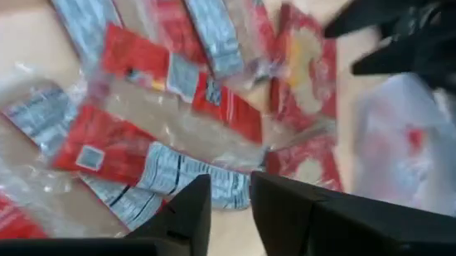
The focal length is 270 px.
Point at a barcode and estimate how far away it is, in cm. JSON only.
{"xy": [90, 157], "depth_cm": 17.6}
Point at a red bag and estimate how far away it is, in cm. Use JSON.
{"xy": [303, 91], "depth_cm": 31.9}
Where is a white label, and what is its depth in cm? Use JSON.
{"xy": [133, 203], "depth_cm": 19.2}
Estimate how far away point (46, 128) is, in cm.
17.0
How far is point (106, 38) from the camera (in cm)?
19.9
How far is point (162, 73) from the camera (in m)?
0.215
